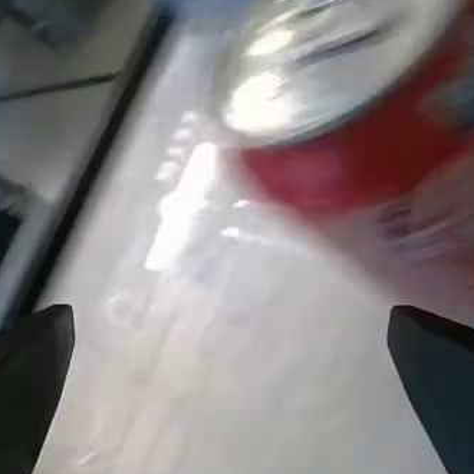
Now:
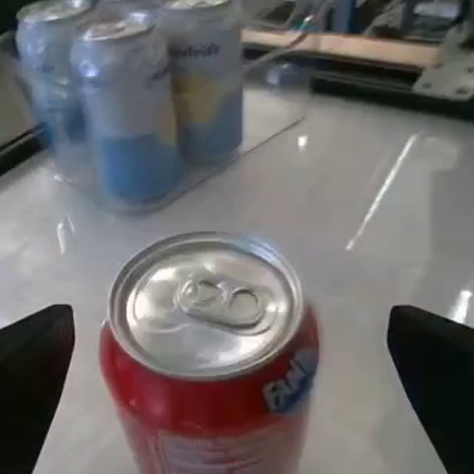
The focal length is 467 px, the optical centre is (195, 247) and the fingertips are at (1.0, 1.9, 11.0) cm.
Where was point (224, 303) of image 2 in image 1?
[336, 19]
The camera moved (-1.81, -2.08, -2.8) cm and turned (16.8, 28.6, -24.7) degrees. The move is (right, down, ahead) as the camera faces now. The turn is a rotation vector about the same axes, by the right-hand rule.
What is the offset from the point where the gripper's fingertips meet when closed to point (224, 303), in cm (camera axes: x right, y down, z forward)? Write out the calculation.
In image 1: (336, 19)
Lens distortion: small
Without the rotation = (336, 19) rotated by (-16.8, -28.6, 24.7) degrees = (146, 198)
Disparity in y = 198 - 303 = -105 px
Pixels from centre = 198 - 247 = -49 px
Depth = (focal length × move down - pixels from centre × move ahead) / disparity = (467 × (-2.08) - (-49) × (-2.8)) / (-105) = (-971.36 - 137.2) / (-105) = -1108.56 / (-105) = 10.6 cm
Right of the camera = (x - centre x) × depth / focal length = (224 - 195) × 10.6 / 467 = 0.7 cm
Down from the camera = (y - centre y) × depth / focal length = (303 - 247) × 10.6 / 467 = 1.3 cm
From the fingertips = (right, down, depth) - fingertips = (0.7, 1.3, 10.6) - (1.0, 1.9, 11.0) = (-0.3, -0.6, -0.4) cm
If I closed now, would that point be between the fingertips? yes
